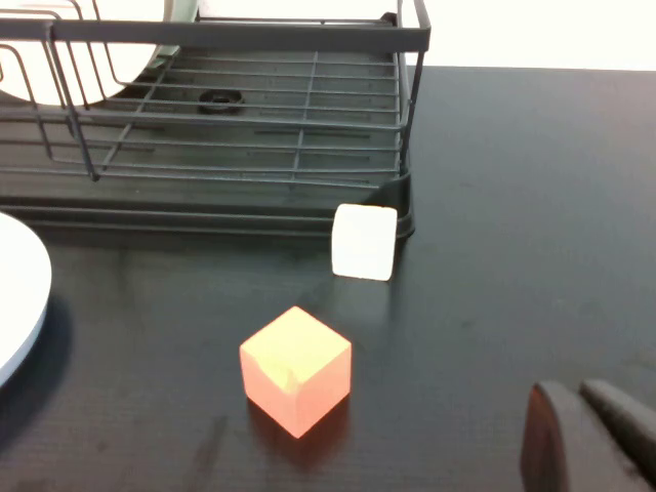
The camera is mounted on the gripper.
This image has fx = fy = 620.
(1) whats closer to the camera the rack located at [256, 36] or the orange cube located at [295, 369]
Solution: Comparing the rack located at [256, 36] and the orange cube located at [295, 369], the smaller distance from the camera belongs to the orange cube.
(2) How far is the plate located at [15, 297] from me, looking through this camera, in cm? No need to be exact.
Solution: The z-distance from the camera to the plate located at [15, 297] is 34 cm.
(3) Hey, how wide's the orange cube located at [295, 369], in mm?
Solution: The width across the orange cube located at [295, 369] works out to 53 mm.
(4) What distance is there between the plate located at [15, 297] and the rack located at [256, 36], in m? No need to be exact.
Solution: Between the plate located at [15, 297] and the rack located at [256, 36], the distance is 0.19 m.
